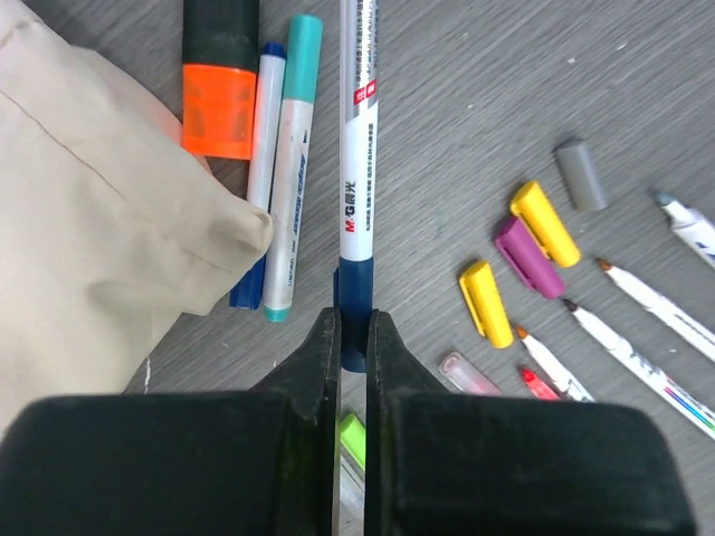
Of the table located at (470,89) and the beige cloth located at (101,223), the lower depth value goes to the beige cloth.
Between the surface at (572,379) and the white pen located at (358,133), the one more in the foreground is the white pen located at (358,133).
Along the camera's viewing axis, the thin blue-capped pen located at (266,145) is 17.1 centimeters out.
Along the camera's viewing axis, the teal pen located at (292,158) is 17.3 centimeters out.
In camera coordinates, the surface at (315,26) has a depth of 16.2 centimeters.
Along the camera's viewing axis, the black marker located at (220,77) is 15.8 centimeters out.
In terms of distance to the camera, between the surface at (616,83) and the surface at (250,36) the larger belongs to the surface at (616,83).
